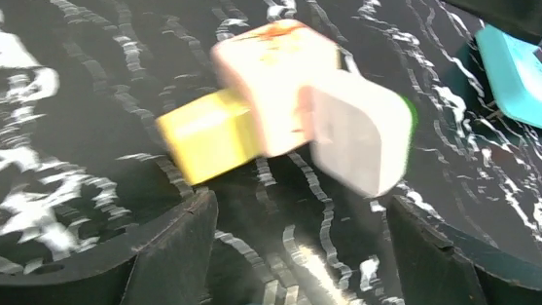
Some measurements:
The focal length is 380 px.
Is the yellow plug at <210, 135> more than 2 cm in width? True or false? True.
